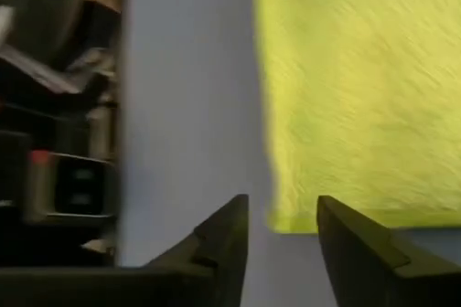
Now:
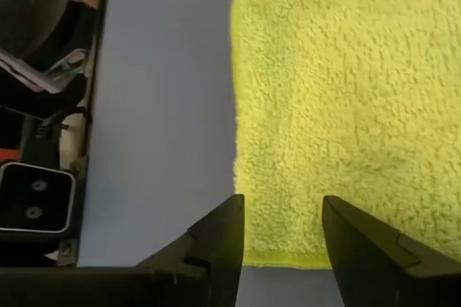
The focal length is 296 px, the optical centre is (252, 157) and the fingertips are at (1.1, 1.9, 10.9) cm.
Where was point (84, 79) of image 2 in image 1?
[103, 76]
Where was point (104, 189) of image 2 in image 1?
[141, 175]
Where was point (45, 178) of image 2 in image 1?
[86, 167]
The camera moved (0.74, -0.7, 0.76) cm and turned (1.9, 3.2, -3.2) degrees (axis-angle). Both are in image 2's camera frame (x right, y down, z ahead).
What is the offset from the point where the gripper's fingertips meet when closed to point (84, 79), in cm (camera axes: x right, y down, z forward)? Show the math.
Match in image 1: (103, 76)
Lens distortion: small
With the camera's turn undone = (103, 76) rotated by (-1.9, -3.2, 3.2) degrees = (88, 75)
Disparity in x = 88 - 84 = 4 px, too small to triangulate
Depth by eye ≈ 26.6 cm
Right of the camera ≈ -15.3 cm
Down from the camera ≈ -7.1 cm
Offset = (right, down, depth) - fingertips = (-15.3, -7.1, 26.6) - (1.1, 1.9, 10.9) = (-16.4, -9.0, 15.7) cm
Between the fingers? no
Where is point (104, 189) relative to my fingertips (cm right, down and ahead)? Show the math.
Match in image 1: (141, 175)
Lens distortion: small
With the camera's turn undone = (141, 175) rotated by (-1.9, -3.2, 3.2) degrees = (120, 179)
Disparity in x = 120 - 104 = 16 px
Pixels from centre = 120 - 252 = -132 px
Depth = (focal length · move right - pixels from centre · move ahead) / disparity = (296 · 0.74 - (-132) · 0.76) / 16 = (219.04 - (-100.32)) / 16 = 319.36 / 16 = 20.0 cm
Right of the camera = (x - centre x) · depth / focal length = (104 - 252) · 20.0 / 296 = -10.0 cm
Down from the camera = (y - centre y) · depth / focal length = (189 - 157) · 20.0 / 296 = 2.2 cm
Offset = (right, down, depth) - fingertips = (-10.0, 2.2, 20.0) - (1.1, 1.9, 10.9) = (-11.1, 0.3, 9.1) cm
Between the fingers? no
